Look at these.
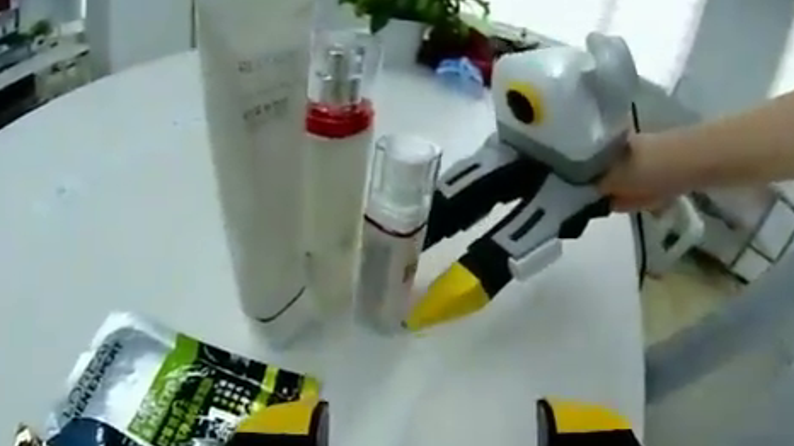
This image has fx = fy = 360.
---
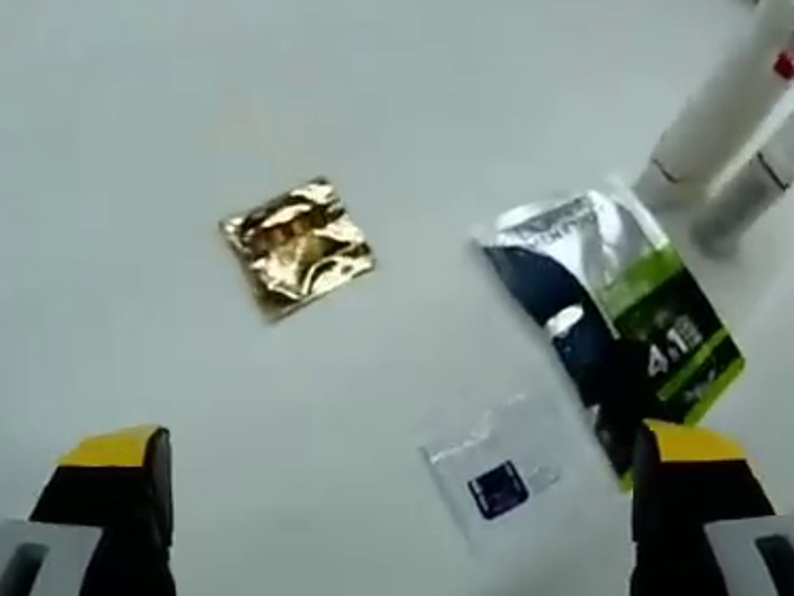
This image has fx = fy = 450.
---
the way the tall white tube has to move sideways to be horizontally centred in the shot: left.
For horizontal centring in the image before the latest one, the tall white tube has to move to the right.
